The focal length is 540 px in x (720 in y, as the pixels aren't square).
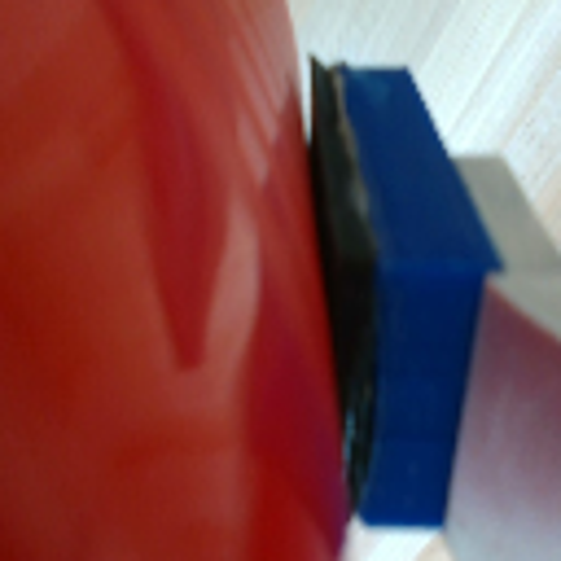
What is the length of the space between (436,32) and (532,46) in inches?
2.20

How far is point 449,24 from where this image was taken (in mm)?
309

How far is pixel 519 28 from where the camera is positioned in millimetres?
310

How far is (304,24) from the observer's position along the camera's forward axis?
1.010 feet

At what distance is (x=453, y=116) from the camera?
0.33 meters

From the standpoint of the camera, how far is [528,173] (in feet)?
1.12

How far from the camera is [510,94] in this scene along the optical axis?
32.3 cm

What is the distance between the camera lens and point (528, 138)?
0.33 metres

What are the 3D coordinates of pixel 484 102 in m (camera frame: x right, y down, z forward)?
(0.121, -0.079, 0.326)

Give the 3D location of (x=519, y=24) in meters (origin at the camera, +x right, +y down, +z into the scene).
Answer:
(0.134, -0.108, 0.309)

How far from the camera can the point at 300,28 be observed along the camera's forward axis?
309 millimetres

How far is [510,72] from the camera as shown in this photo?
0.32 m

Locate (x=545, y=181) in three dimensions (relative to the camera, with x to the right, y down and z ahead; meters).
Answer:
(0.165, -0.046, 0.342)
